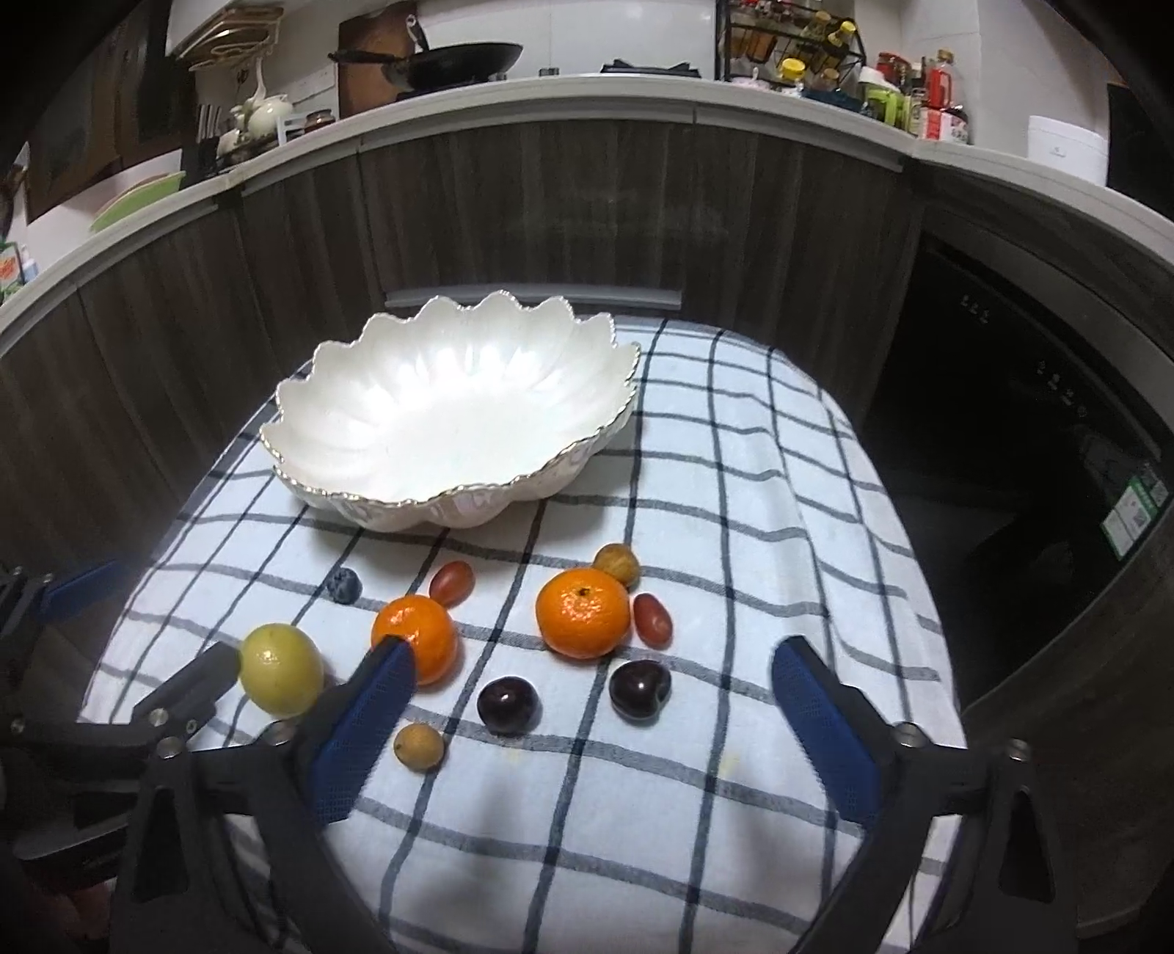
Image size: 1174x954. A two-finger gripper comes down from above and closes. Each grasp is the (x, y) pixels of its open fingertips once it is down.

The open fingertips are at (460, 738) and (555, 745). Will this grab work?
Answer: No

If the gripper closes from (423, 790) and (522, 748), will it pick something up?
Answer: No

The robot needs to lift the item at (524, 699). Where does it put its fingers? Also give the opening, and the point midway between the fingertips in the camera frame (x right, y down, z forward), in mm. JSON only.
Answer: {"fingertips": [[462, 732], [557, 687]], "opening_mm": 51, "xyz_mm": [-39, 96, 195]}

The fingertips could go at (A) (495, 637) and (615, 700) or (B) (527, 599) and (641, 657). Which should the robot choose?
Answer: B

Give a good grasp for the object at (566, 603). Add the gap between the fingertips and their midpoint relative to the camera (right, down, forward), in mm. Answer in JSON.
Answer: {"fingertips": [[517, 626], [648, 617]], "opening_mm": 68, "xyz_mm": [-5, 60, 226]}

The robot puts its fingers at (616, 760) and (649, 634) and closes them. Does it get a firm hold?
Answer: No

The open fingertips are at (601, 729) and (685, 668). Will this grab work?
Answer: Yes

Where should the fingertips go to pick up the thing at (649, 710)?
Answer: [[586, 685], [689, 702]]

